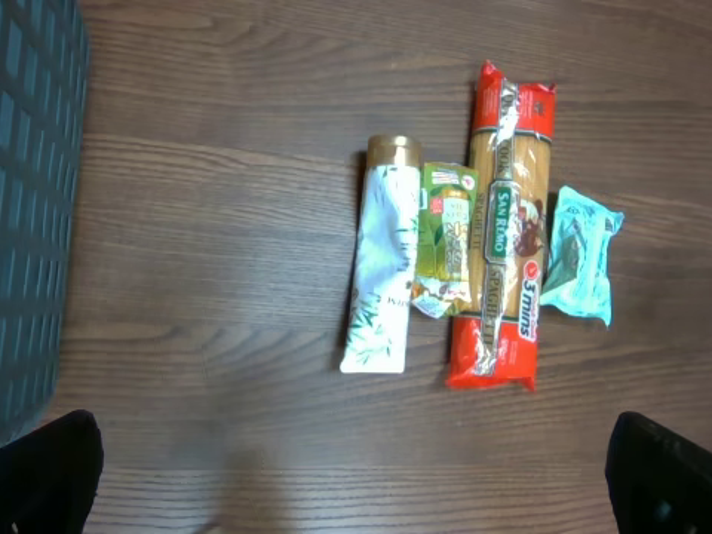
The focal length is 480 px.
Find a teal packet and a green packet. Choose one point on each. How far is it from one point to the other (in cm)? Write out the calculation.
Teal packet: pixel (576, 289), depth ≈ 46.6 cm
Green packet: pixel (441, 297), depth ≈ 42.8 cm
Gap across the image ≈ 13.9 cm
Depth gap = 46.6 - 42.8 = 3.8 cm
Distance = √(gap across the image² + depth gap²) = √(13.9² + 3.8²) = 14.4 cm
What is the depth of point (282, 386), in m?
0.43
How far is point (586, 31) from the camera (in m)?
0.53
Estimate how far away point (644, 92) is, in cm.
54.3
